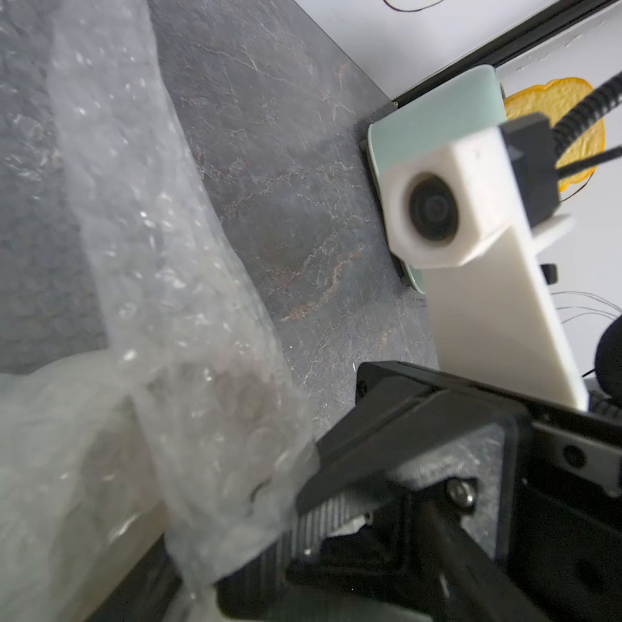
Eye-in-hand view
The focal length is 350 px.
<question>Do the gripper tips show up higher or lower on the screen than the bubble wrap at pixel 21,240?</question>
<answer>lower</answer>
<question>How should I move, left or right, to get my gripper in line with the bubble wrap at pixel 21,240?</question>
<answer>left</answer>
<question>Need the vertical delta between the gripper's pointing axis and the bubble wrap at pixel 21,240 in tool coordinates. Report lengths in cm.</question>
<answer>4.8cm up</answer>
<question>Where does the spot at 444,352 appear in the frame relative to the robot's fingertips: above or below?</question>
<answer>above</answer>
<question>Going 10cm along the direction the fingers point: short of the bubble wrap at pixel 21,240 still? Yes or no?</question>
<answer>no</answer>
